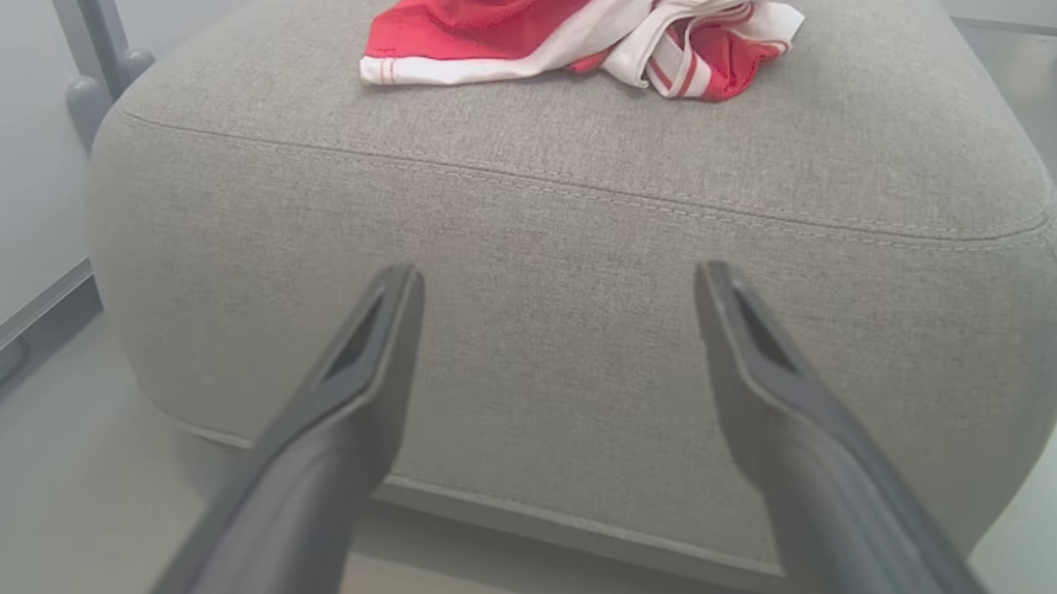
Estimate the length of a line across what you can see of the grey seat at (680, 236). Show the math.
Real size ≈ 52.2 cm
Edges: (102, 293), (1055, 200)
Apparent size = √((1055 - 102)² + (293 - 200)²) = 958 px
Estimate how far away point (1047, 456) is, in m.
0.590
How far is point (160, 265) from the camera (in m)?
0.373
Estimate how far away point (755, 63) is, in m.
0.345
